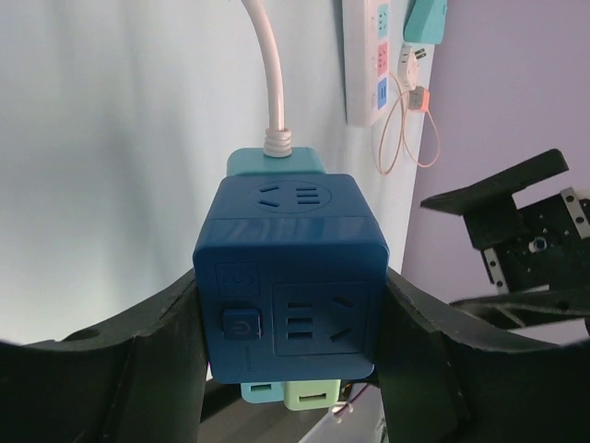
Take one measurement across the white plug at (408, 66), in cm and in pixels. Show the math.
True size: about 6.8 cm
Opposite edges: (408, 46), (408, 89)
Size in pixels = 89 - 46 = 43 px
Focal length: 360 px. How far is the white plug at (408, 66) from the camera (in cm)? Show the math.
Distance from the camera = focal length * true size / size in pixels = 360 * 6.8 / 43 = 56.9 cm
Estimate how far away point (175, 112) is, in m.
0.238
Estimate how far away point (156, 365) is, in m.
0.079
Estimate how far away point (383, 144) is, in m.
0.583
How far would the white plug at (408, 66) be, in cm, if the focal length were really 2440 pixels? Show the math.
Distance from the camera = focal length * true size / size in pixels = 2440 * 6.8 / 43 = 385.9 cm
